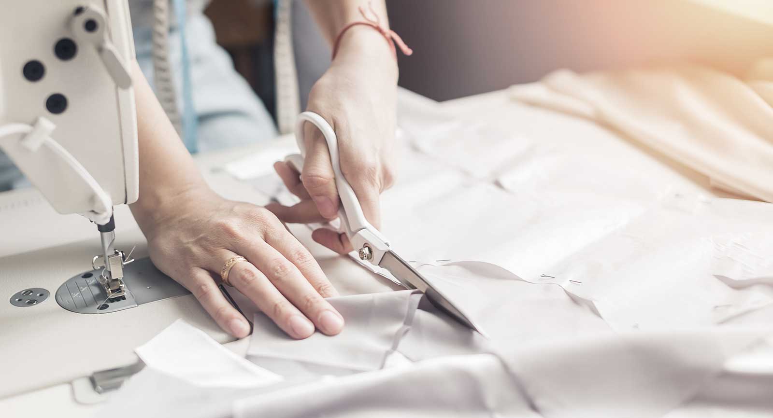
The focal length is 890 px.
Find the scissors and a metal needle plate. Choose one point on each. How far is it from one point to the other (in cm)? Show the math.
Scissors: at (367, 231), depth ≈ 67.4 cm
Metal needle plate: at (134, 280), depth ≈ 68.3 cm
Gap in the image plane ≈ 18.3 cm
Depth gap = 68.3 - 67.4 = 0.9 cm
Total distance = sqrt(gap in the image plane^2 + depth gap^2) = sqrt(18.3^2 + 0.9^2) = 18.3 cm
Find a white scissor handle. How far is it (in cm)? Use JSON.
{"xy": [344, 188], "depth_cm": 70.0}
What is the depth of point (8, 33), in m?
0.559
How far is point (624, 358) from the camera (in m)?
0.570
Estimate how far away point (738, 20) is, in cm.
99.8
